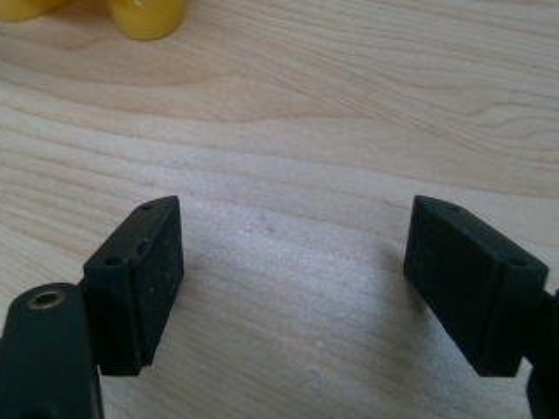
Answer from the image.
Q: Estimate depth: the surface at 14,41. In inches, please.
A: Roughly 5.9 inches from the viewpoint.
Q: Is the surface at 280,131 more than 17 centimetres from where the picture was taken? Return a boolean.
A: False
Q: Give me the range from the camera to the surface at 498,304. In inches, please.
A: Around 2.6 inches.
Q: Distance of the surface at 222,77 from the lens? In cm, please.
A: Roughly 14.3 centimetres.
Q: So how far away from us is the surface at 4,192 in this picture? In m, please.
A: That's 0.116 metres.
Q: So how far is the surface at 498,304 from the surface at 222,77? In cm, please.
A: They're about 11.7 centimetres apart.
